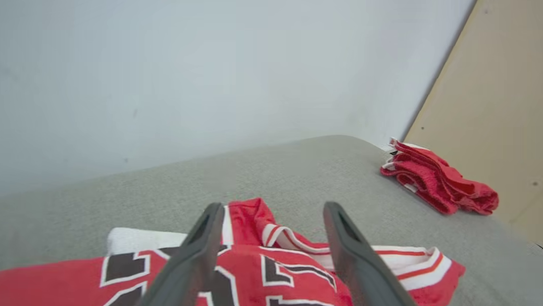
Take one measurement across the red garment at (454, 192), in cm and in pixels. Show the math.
Real size ≈ 18.1 cm
Edge pixels: (394, 155), (489, 214)
Size in the image = √((489 − 394)² + (214 − 155)²) = 112 px
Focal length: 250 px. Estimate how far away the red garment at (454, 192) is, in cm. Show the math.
Distance from the camera = focal length × real size / size in the image = 250 × 18.1 / 112 = 40.4 cm
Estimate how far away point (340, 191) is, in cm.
34.8
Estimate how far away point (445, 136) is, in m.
1.12
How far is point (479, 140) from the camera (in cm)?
103.5
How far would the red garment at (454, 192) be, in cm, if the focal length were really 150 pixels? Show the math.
Distance from the camera = focal length × real size / size in the image = 150 × 18.1 / 112 = 24.2 cm
